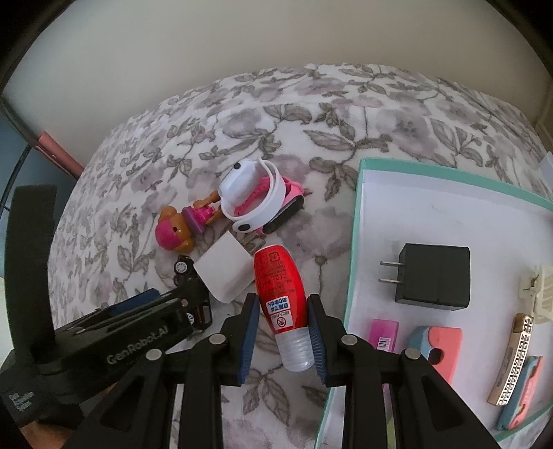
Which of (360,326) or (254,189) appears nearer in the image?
(360,326)

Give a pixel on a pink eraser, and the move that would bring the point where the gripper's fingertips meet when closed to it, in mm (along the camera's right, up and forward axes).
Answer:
(383, 333), offset (67, -23, -9)

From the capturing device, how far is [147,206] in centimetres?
25.0

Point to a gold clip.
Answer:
(511,359)

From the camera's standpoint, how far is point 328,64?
273mm

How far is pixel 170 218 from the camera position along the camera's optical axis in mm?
181

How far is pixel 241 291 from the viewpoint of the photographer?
161 mm

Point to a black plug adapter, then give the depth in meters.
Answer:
(431,276), 0.108 meters

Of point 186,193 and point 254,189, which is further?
point 186,193

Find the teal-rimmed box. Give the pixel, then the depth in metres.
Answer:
(358, 207), 0.138 metres

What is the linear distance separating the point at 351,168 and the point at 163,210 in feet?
0.612

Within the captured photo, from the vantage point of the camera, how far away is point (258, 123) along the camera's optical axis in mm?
238

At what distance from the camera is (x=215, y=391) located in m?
0.051

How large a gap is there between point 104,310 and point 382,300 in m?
0.220

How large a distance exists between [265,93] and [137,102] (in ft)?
1.680

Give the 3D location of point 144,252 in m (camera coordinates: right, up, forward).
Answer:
(-0.165, -0.012, 0.221)

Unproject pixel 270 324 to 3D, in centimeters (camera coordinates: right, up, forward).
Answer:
(-0.5, -4.5, 11.2)

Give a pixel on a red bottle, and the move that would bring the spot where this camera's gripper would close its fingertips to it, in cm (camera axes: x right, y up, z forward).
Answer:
[280, 286], offset (-0.1, 1.3, -1.4)

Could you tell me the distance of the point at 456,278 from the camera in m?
0.100

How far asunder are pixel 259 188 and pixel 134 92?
64.1cm

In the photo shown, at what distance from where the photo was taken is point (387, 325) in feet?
0.398

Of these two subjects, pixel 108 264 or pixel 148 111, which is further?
pixel 148 111
